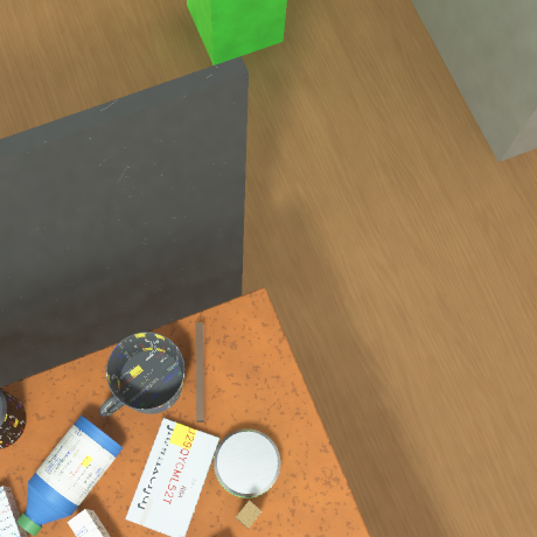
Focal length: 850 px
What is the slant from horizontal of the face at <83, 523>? Approximately 1 deg
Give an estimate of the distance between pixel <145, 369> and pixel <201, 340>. Approximately 0.086 m
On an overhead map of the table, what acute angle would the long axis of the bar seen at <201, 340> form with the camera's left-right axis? Approximately 88 deg
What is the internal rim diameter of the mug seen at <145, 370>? Approximately 0.097 m
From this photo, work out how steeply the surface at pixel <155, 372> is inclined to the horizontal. Approximately 0 deg
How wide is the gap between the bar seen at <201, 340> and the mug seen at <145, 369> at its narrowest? Approximately 0.016 m
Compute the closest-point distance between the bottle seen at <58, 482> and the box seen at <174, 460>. Approximately 0.035 m
